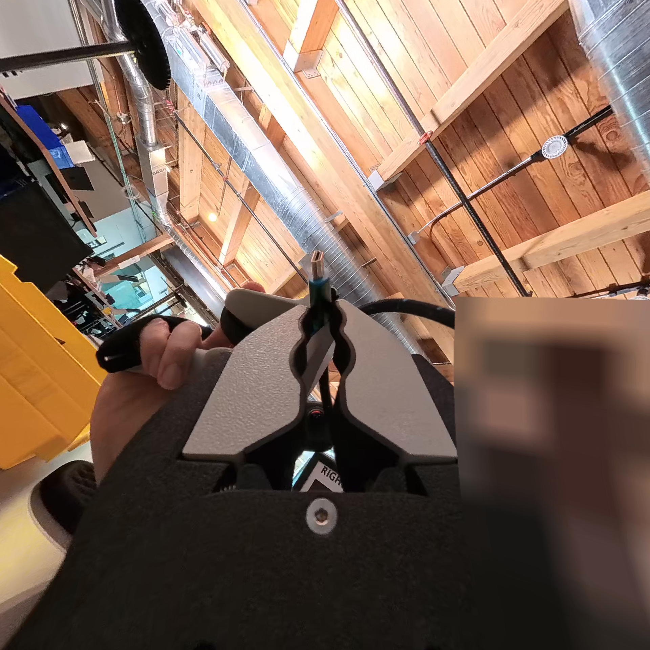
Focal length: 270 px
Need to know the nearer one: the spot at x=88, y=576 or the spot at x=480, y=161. The spot at x=88, y=576 is the nearer one.
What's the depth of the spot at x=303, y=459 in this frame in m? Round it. Maybe 1.9m.
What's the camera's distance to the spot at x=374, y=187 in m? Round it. The depth is 2.6m.
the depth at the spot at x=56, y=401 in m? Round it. Around 0.3m.
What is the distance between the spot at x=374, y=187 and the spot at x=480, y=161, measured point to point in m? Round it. My estimate is 0.9m.
